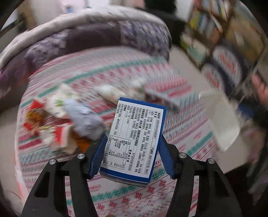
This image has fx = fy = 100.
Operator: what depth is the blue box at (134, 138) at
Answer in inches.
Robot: Close to 4.2in.
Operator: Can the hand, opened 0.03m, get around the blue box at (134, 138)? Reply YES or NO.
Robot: NO
